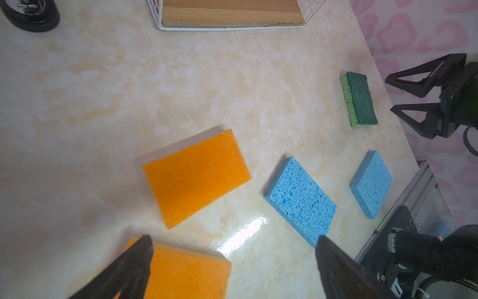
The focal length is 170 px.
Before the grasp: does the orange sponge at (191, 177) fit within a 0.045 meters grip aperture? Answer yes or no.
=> no
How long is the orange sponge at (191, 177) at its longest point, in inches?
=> 4.4
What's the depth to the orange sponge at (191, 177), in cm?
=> 19.3
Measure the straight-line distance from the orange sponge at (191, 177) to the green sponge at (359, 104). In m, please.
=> 0.389
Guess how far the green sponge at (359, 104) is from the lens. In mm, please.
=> 367
